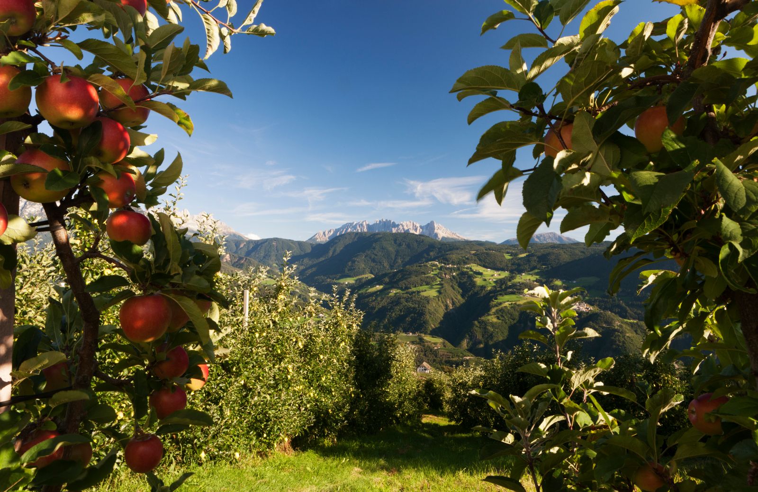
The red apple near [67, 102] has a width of 8cm.
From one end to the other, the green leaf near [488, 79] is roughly 8cm.
